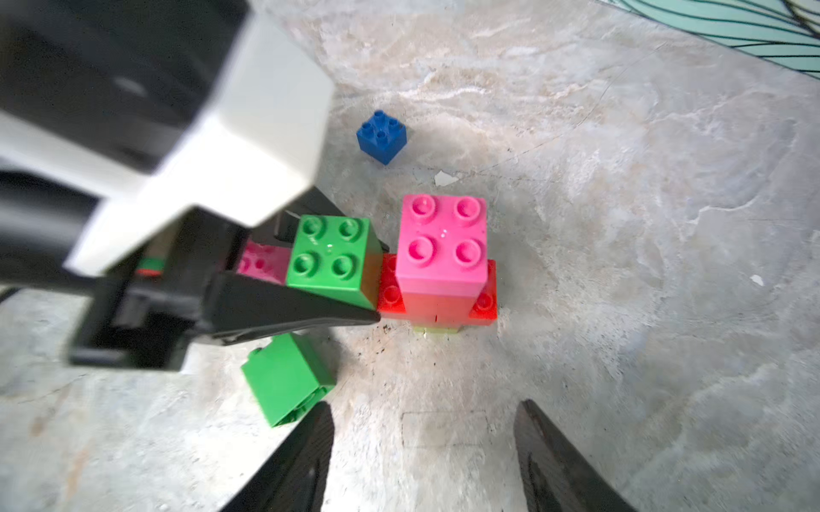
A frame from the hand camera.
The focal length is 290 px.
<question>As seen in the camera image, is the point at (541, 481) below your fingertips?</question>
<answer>Yes.</answer>
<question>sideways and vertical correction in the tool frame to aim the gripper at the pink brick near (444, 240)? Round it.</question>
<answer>Move 1 cm right and 4 cm up.</answer>
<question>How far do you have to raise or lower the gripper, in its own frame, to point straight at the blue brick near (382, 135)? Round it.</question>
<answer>Move 6 cm up.</answer>
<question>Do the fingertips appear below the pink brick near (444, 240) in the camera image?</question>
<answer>Yes.</answer>
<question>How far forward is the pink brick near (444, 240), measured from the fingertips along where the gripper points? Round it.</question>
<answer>4 cm more.</answer>
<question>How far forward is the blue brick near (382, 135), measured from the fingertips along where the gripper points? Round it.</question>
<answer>20 cm more.</answer>
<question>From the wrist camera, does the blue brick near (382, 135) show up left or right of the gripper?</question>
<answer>Hmm, left.</answer>
